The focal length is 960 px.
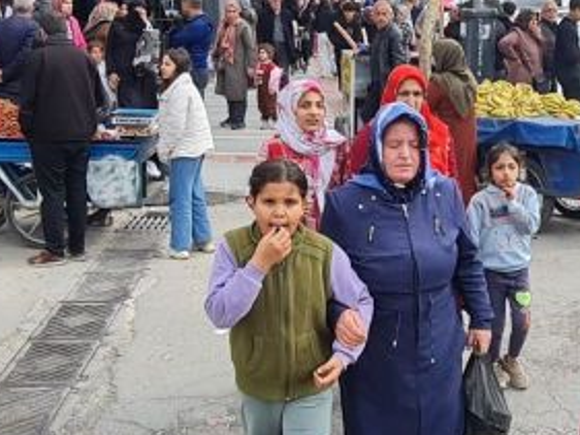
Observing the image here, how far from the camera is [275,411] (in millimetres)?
3313

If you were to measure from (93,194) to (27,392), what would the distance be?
105 inches

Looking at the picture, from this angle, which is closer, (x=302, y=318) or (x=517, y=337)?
(x=302, y=318)

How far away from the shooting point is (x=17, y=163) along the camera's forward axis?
7863mm

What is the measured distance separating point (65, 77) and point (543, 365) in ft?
13.1

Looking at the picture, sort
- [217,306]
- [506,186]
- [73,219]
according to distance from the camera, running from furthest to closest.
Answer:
1. [73,219]
2. [506,186]
3. [217,306]

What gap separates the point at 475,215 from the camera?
475 cm

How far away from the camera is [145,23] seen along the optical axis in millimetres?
10786

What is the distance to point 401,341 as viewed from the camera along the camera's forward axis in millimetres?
3222

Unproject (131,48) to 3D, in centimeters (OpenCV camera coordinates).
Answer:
(-172, -186, 1083)

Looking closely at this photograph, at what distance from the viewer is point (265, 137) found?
13096 millimetres

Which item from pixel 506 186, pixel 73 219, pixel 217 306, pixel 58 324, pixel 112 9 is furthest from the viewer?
pixel 112 9

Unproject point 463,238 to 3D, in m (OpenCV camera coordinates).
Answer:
(0.62, 0.08, 3.40)

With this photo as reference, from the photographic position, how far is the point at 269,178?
10.2 feet

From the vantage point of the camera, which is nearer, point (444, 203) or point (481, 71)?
point (444, 203)

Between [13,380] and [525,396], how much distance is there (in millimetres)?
2752

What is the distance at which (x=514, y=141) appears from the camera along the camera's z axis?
7776 millimetres

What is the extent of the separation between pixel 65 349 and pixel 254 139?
288 inches

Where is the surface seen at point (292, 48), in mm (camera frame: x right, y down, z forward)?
(42, -3204, 18276)

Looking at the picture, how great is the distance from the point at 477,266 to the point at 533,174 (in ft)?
15.3

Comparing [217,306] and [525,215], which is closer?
[217,306]

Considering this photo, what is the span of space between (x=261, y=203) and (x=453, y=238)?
0.70 metres

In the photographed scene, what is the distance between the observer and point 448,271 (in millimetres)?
3258
